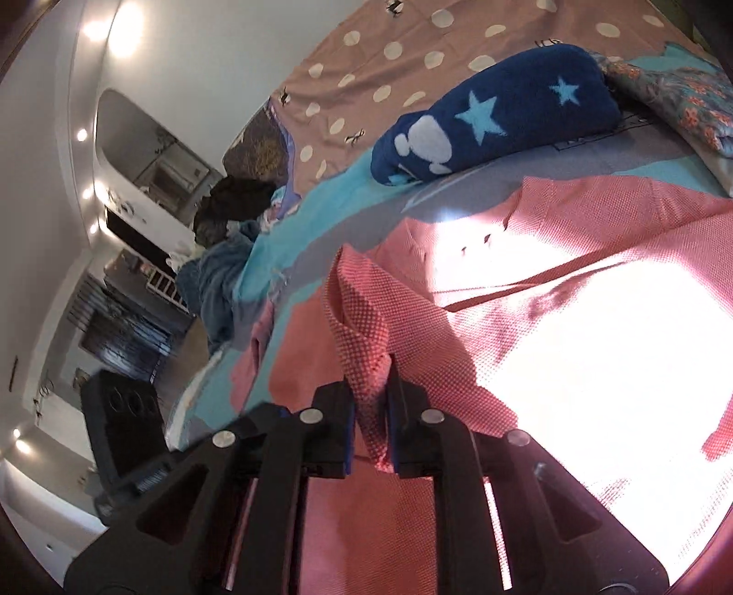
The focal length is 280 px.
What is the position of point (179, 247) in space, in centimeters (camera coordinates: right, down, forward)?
(-212.8, -48.7, 265.9)

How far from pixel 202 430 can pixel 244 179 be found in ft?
3.375

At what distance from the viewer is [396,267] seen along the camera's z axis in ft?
0.808

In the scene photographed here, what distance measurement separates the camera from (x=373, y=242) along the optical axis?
0.319m

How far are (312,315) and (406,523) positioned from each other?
0.721 ft

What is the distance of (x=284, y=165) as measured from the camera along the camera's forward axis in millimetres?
1072

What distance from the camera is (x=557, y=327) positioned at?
125 millimetres

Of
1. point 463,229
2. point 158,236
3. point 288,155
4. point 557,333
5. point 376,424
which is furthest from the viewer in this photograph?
point 158,236

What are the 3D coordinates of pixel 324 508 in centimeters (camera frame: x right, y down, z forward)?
(-3.0, 15.3, 15.3)

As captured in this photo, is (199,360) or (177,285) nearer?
(177,285)

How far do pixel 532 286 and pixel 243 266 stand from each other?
86.9cm

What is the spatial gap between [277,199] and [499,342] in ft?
3.440

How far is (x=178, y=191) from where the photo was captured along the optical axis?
3026mm

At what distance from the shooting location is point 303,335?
284 mm

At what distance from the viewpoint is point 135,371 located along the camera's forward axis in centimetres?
336.4

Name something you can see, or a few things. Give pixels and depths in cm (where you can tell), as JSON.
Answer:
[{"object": "shirt", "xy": [572, 256], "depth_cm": 13.5}, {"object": "floral cloth", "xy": [677, 100]}]

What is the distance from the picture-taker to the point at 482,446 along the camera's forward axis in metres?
0.067

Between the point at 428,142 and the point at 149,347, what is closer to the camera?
the point at 428,142
